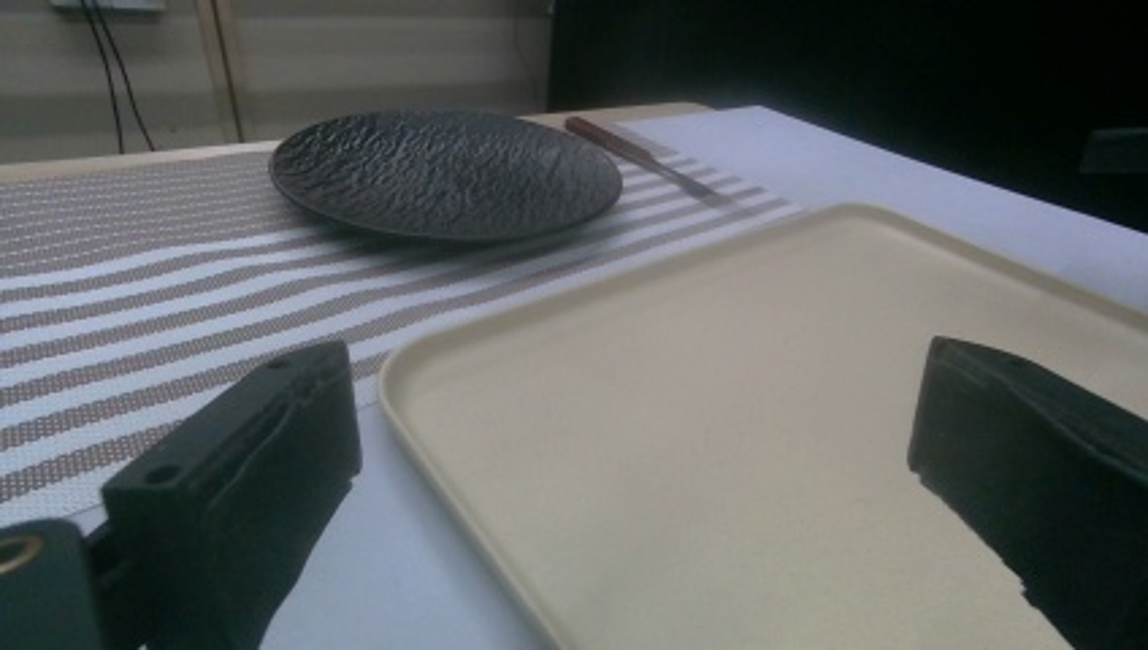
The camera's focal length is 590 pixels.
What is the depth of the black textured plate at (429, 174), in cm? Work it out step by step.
True size ~ 20.3 cm
Opposite edges: (272, 176), (618, 176)
Apparent size = 618 - 272 = 346 px
Distance from the camera = focal length * true size / apparent size = 590 * 20.3 / 346 = 34.6 cm
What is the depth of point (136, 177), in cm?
34.6
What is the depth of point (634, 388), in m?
0.24
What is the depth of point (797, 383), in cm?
25.6
